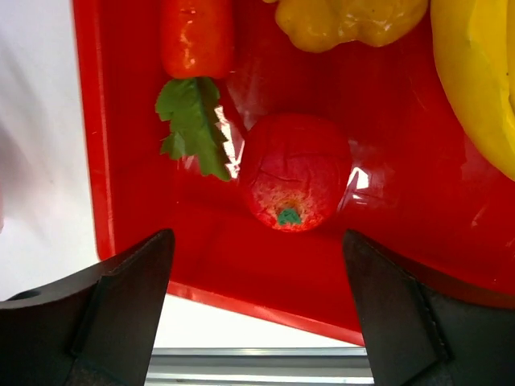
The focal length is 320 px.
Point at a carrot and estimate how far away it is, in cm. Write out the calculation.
Pixel: (197, 27)
Edge pixels: (161, 39), (233, 39)
Size in the image = 233 − 161 = 72 px
Actual size ≈ 3.7 cm
Distance from the camera = focal length × actual size ÷ size in the image = 320 × 3.7 ÷ 72 = 16.4 cm
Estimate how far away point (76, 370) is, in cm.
7.3
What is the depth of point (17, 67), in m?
0.229
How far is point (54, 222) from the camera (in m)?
0.294
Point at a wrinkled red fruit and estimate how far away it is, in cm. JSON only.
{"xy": [295, 161], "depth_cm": 15.5}
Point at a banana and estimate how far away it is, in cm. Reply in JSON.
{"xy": [472, 30], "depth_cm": 12.0}
